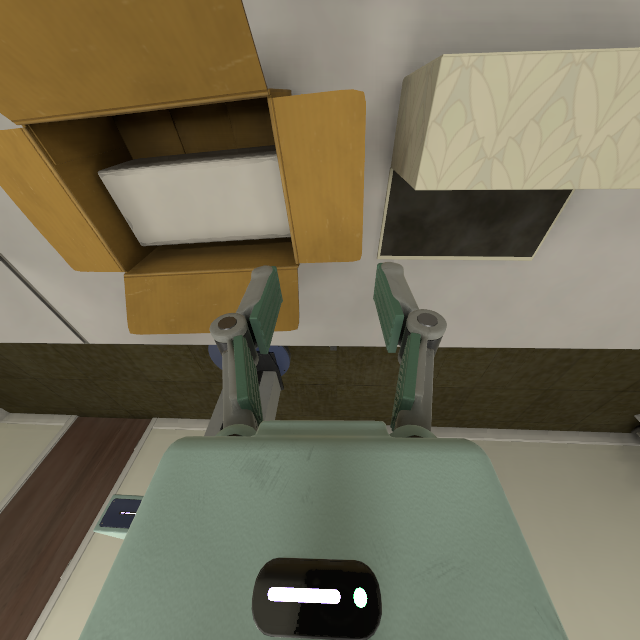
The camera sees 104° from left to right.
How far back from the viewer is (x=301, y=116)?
0.554 feet

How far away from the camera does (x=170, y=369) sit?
186.9 centimetres

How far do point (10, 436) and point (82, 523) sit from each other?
135.7cm

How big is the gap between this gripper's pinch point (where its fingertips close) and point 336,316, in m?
0.289

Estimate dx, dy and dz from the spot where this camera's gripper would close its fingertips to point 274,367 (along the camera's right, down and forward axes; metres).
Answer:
(-0.251, 0.271, 1.219)

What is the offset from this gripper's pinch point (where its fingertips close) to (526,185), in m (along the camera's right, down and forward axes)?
(0.144, -0.083, 0.043)

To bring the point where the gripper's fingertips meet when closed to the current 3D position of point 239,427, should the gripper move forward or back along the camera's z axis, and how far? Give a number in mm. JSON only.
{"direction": "back", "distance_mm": 65}

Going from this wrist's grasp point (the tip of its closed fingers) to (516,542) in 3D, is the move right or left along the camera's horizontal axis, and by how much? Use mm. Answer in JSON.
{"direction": "right", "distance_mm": 28}

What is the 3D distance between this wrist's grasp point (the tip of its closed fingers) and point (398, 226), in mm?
224

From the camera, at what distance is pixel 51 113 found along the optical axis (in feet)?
0.563

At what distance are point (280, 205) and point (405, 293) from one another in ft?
0.588

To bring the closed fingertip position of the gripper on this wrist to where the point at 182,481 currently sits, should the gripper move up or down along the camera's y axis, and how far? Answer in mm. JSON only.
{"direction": "down", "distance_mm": 46}

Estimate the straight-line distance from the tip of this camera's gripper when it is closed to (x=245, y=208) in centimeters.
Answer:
16.5

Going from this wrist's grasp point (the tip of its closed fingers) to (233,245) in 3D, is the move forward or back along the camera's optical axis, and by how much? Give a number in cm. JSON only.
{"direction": "forward", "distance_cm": 15.8}

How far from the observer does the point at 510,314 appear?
40.0 centimetres

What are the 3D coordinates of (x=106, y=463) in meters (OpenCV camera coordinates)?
(-1.851, 1.244, 2.163)

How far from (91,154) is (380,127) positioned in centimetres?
27.5

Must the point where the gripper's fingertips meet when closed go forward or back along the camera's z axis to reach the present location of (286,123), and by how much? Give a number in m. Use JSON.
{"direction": "forward", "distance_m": 0.037}

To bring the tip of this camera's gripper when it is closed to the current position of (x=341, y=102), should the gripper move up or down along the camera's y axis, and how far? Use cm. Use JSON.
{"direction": "up", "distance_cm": 12.8}

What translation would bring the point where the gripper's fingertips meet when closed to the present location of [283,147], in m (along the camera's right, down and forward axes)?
(-0.030, -0.112, 0.046)
